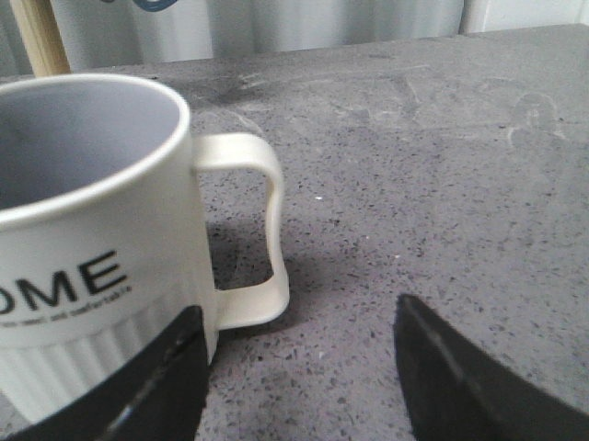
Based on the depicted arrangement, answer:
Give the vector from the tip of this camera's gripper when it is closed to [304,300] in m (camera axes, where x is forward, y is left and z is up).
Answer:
(0.075, -0.002, -0.007)

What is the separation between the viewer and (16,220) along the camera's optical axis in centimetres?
9.3

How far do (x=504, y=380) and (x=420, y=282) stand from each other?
0.125 meters

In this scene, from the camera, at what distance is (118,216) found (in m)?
0.108

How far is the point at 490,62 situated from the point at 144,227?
400 millimetres

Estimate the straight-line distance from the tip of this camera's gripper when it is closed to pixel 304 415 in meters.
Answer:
0.050

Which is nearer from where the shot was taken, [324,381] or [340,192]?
[324,381]

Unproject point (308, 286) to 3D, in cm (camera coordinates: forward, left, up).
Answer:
(19.9, -0.5, -3.3)

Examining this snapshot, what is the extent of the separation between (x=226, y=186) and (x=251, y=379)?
0.430 ft

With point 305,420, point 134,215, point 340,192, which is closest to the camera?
point 134,215

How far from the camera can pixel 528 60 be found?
0.421 m

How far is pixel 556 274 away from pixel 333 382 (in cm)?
11.4

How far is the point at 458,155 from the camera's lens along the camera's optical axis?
0.939 feet

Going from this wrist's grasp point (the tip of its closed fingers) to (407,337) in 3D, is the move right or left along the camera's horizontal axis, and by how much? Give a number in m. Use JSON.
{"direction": "right", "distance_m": 0.027}

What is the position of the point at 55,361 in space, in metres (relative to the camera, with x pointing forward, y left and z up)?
(0.118, 0.063, -0.039)

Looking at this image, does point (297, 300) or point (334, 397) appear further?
point (297, 300)

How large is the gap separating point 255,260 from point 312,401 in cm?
7.6

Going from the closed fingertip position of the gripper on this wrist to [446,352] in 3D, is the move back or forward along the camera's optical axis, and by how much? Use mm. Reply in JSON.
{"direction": "back", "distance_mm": 29}

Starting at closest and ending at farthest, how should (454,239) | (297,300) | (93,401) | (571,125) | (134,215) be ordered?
(93,401) → (134,215) → (297,300) → (454,239) → (571,125)

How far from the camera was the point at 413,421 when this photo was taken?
11.7cm

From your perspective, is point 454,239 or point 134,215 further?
point 454,239

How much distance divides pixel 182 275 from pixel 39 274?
0.042 m

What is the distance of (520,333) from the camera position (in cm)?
17.5

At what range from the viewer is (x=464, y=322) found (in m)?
0.180

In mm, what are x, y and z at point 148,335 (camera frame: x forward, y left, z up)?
(134, 44, -37)

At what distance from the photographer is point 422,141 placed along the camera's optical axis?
30.3cm

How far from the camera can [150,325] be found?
13.3cm
